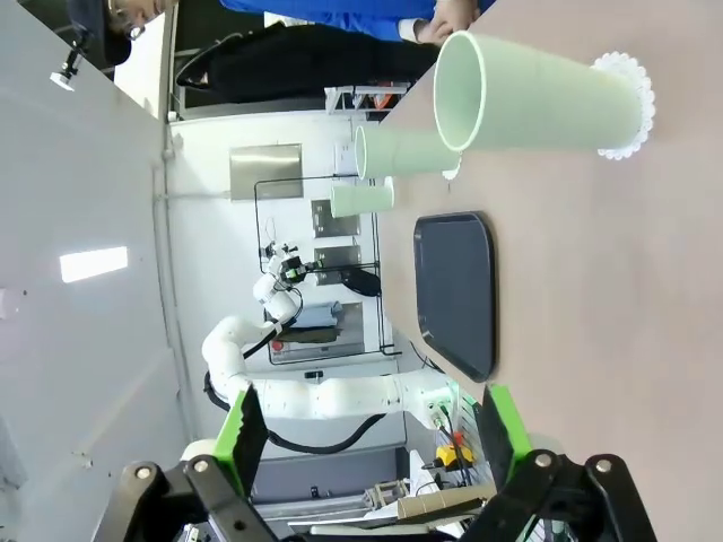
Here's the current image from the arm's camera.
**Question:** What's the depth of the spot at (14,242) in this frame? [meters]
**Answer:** I'd say 1.578 m.

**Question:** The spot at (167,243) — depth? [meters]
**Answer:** Somewhere near 4.106 m.

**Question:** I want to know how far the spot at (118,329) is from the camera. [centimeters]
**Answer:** That's 286.3 cm.

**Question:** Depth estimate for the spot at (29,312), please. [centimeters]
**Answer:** Its depth is about 170.3 cm.

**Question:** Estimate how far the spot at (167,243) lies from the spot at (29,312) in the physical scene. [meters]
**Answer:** Best guess: 2.499 m.

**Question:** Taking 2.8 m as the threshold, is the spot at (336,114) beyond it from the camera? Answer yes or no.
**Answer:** yes

